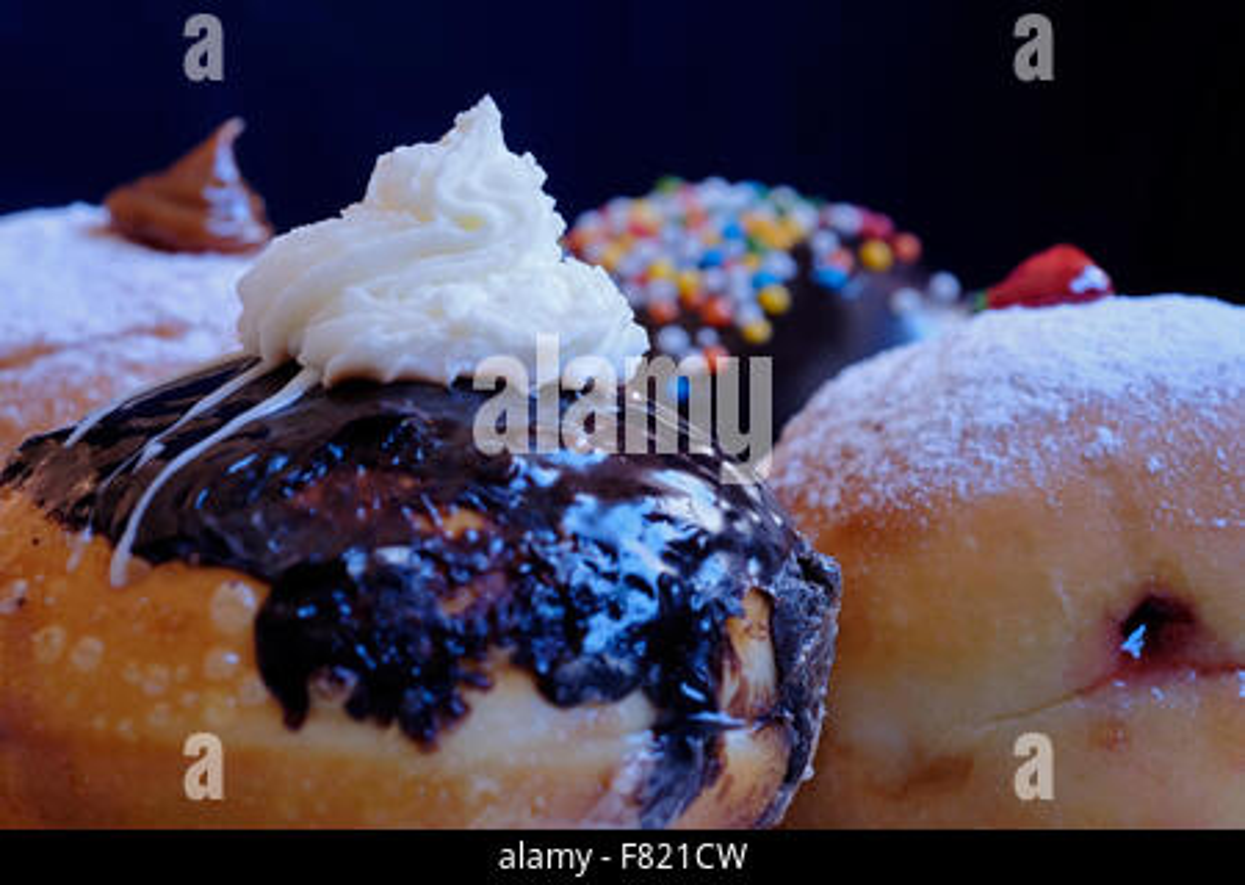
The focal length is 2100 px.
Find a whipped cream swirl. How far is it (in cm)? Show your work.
Pixel: (435, 272)
Endpoints: (239, 291), (604, 272)
Span in the image = √((604 − 239)² + (291 − 272)²) = 365 px
Physical span ≈ 3.4 cm
Distance from the camera = focal length × physical span ÷ span in the image = 2100 × 3.4 ÷ 365 = 19.6 cm
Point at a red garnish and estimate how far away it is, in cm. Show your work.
Pixel: (1052, 280)
Endpoints: (986, 291), (1105, 272)
Span in the image = √((1105 − 986)² + (291 − 272)²) = 121 px
Physical span ≈ 1.5 cm
Distance from the camera = focal length × physical span ÷ span in the image = 2100 × 1.5 ÷ 121 = 26.0 cm
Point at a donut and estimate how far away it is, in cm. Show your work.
Pixel: (767, 277)
Endpoints: (568, 239), (961, 316)
Span in the image = √((961 − 568)² + (316 − 239)²) = 400 px
Physical span ≈ 6.2 cm
Distance from the camera = focal length × physical span ÷ span in the image = 2100 × 6.2 ÷ 400 = 32.5 cm
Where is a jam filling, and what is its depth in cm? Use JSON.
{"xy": [1157, 631], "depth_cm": 20.5}
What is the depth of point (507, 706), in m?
0.171
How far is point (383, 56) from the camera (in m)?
0.364
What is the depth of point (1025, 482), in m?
0.211
